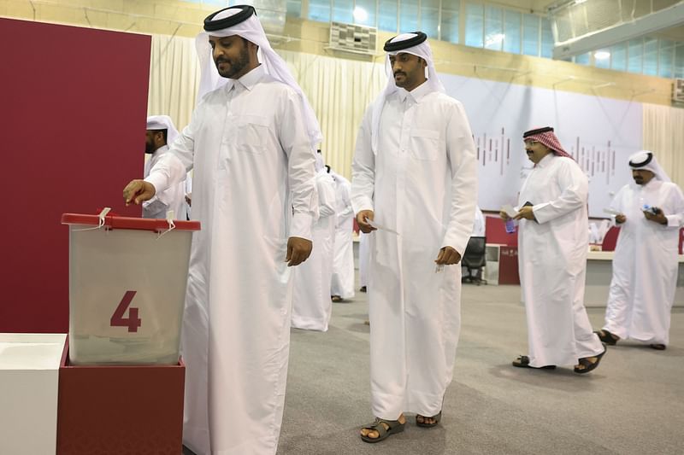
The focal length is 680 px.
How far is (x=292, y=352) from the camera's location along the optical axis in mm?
4324

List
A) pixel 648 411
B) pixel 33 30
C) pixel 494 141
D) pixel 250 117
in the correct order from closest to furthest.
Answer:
pixel 250 117
pixel 33 30
pixel 648 411
pixel 494 141

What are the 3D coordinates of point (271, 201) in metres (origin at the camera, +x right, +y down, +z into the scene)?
(-0.23, -0.09, 2.26)

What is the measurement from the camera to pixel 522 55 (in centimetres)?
1430

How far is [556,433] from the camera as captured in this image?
281cm

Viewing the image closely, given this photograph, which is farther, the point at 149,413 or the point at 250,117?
the point at 250,117

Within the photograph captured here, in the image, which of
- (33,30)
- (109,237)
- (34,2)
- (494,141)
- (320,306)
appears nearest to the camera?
(109,237)

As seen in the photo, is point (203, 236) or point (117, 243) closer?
point (117, 243)

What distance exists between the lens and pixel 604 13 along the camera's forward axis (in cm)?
1209

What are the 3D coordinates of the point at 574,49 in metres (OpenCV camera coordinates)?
(4.38, -3.36, 12.84)

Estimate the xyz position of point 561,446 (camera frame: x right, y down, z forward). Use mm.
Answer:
(840, 842, 2619)

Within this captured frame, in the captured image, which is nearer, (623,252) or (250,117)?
(250,117)

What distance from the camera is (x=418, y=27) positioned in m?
13.4

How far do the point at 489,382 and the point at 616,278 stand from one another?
2.57 metres

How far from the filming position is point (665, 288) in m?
5.64

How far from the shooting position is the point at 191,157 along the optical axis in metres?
2.44

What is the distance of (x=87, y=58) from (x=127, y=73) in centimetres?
16

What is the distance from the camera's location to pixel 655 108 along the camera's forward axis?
15422mm

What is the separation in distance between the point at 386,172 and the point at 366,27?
418 inches

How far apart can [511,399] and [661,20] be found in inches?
379

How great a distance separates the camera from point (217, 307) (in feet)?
7.11

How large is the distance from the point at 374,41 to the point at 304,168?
36.6ft

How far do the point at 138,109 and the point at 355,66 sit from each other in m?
10.6
